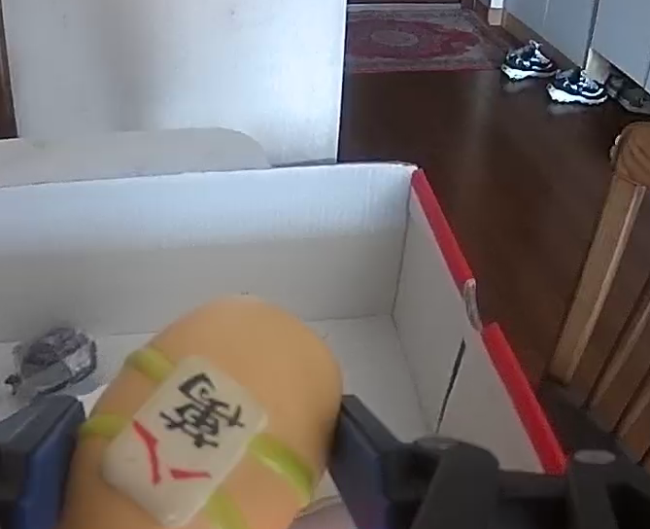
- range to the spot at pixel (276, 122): 1.37 m
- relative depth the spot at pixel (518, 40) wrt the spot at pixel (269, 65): 1.50 m
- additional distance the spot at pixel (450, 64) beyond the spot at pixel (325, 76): 1.25 m
